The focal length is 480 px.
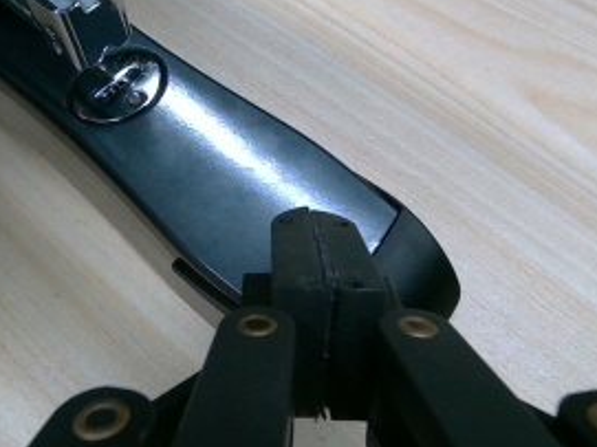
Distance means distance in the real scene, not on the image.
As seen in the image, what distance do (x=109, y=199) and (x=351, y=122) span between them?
0.077 metres

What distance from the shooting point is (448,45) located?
169mm

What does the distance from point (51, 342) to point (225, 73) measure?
0.097m

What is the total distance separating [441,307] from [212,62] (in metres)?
0.108

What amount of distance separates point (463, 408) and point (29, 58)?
14.0cm

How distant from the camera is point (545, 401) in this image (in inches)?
4.79

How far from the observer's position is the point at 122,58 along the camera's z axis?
13.2cm

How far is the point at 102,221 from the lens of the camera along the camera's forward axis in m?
0.132

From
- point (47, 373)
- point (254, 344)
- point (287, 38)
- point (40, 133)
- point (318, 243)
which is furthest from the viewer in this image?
point (287, 38)

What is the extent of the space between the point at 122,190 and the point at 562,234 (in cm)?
12.4

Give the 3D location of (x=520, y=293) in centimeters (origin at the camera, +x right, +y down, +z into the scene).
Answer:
(6.0, 1.9, 13.3)

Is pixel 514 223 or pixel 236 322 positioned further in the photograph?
pixel 514 223

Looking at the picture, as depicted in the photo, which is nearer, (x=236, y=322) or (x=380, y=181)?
(x=236, y=322)

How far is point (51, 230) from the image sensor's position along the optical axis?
130mm

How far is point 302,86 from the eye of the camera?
15.7cm

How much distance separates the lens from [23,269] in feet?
0.408

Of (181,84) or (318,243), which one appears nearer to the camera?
(318,243)

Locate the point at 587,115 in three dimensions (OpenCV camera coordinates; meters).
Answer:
(0.094, -0.035, 0.161)

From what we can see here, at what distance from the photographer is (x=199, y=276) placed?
121 millimetres

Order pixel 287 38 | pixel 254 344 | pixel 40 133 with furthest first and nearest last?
pixel 287 38
pixel 40 133
pixel 254 344

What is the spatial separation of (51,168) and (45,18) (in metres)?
0.042

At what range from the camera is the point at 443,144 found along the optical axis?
0.152 m

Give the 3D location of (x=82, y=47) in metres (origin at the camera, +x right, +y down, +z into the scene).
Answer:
(-0.058, -0.047, 0.124)
